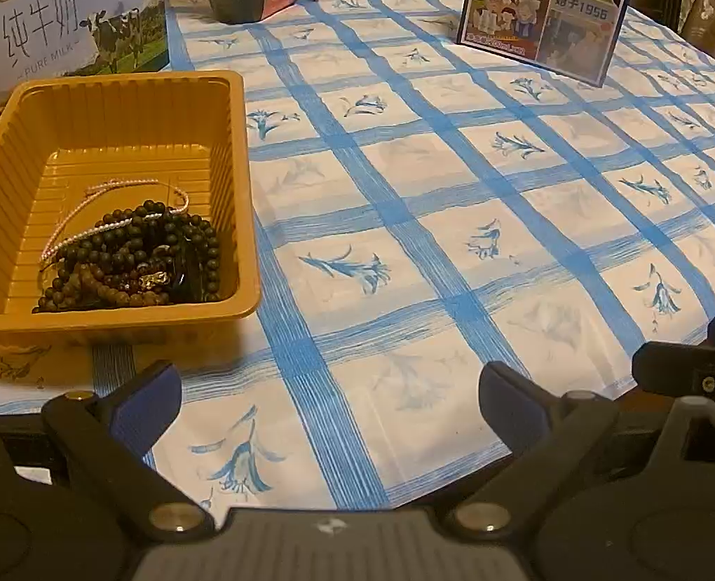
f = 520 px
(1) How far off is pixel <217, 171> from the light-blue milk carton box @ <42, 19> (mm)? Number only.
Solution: 231
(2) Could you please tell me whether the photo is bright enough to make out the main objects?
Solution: Yes, it is bright enough
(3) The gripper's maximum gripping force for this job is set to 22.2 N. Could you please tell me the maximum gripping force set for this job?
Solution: 22.2 N
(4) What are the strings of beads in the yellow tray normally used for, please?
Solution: Wearing as jewellery
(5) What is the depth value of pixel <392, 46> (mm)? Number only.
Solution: 661
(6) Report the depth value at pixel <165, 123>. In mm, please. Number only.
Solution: 438
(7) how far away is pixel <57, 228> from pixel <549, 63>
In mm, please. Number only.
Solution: 664
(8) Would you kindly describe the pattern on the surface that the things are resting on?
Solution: Blue checks and flowers on white
